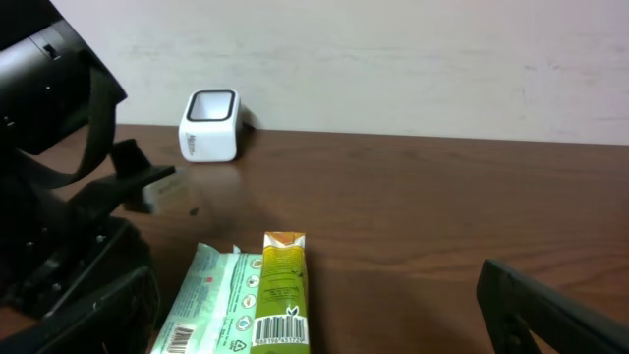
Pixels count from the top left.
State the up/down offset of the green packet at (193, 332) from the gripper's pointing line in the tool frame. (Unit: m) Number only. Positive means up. -0.136
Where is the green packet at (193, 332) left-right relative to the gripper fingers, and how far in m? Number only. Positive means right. -0.090
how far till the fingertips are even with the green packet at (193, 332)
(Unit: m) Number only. 0.095
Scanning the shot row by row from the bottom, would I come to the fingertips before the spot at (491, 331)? no
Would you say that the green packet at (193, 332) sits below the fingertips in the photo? yes
